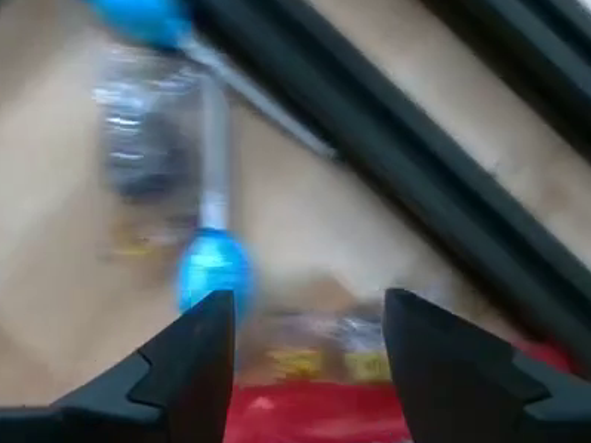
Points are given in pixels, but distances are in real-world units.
Question: Distance between pixel (501, 117) and pixel (110, 276) please
Answer: 12.5 cm

Question: How far is pixel (470, 102) from me, looking through this camera?
Answer: 14.7 cm

Question: Looking at this photo, what's the depth of pixel (76, 375)?
Answer: 13.6 cm

Question: If you measured straight from pixel (76, 375) to pixel (397, 411) with a ruler, what would you get?
Answer: 9.1 cm

